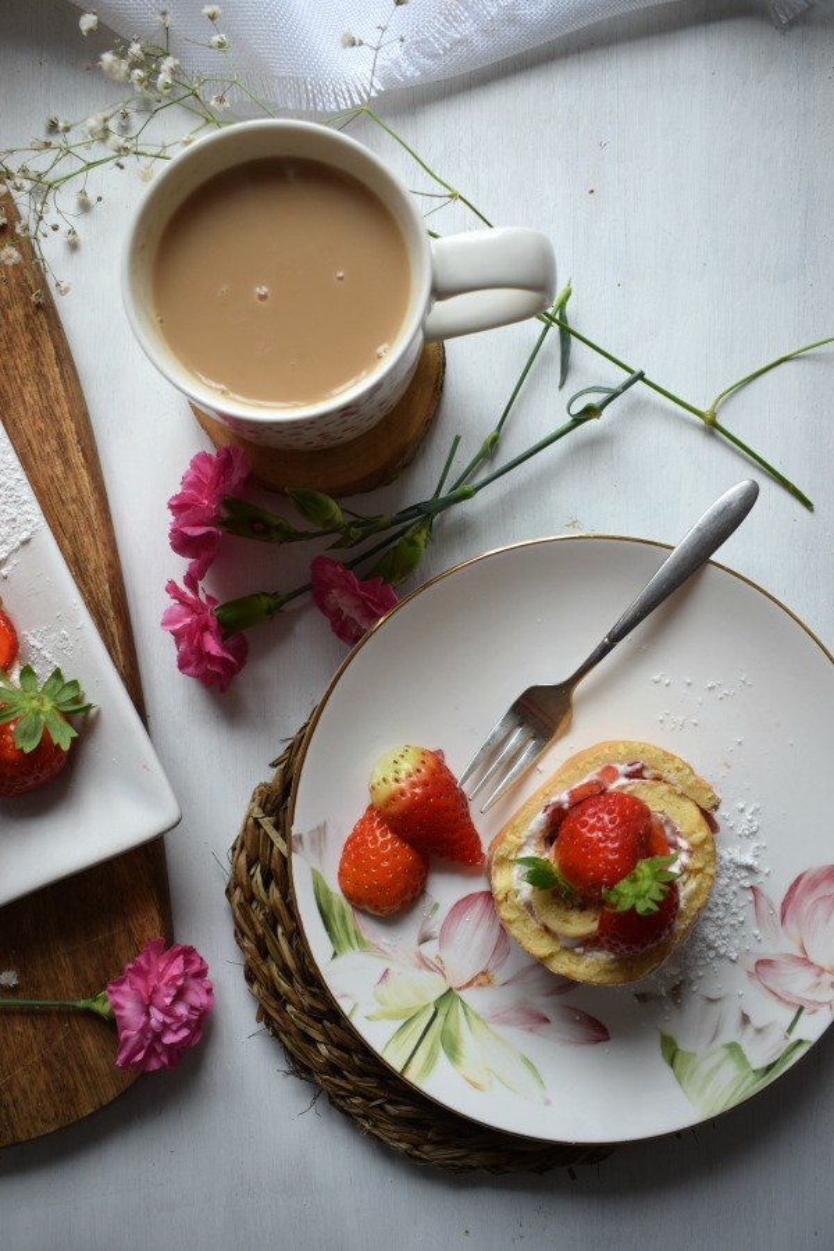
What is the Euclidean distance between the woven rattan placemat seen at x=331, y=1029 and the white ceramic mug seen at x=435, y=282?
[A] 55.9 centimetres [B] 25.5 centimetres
B
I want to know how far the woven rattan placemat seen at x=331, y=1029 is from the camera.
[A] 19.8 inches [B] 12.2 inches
A
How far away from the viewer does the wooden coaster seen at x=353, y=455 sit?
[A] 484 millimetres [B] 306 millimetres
A
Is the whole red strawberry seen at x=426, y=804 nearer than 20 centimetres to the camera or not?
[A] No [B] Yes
A
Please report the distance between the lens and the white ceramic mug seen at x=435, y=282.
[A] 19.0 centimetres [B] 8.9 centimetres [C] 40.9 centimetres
C
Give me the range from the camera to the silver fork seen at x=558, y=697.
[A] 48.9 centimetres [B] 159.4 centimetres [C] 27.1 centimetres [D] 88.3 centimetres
A
